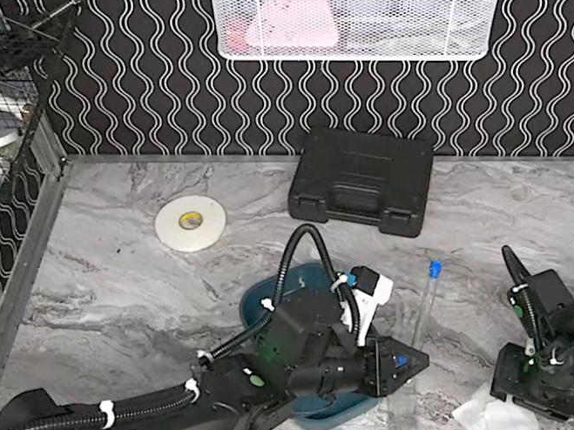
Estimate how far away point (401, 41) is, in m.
0.92
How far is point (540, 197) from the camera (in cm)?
118.2
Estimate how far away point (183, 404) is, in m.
0.57
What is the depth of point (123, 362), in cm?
97.6
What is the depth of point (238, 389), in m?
0.63
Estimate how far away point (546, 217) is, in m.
1.15
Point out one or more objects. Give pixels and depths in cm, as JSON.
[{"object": "black plastic tool case", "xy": [378, 182], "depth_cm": 114.0}, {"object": "white wire basket", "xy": [273, 3], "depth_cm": 91.3}, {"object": "white tape roll", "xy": [187, 223], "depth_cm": 113.8}, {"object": "pink triangular card", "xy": [296, 14], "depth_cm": 88.0}]
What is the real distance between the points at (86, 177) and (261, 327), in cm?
69.9
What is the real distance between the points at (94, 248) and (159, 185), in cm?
16.6
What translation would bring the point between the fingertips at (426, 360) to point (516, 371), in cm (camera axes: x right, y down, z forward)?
11.4, 1.6, 1.4
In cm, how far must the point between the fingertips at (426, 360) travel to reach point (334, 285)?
15.7
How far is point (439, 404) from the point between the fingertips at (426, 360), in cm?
16.2
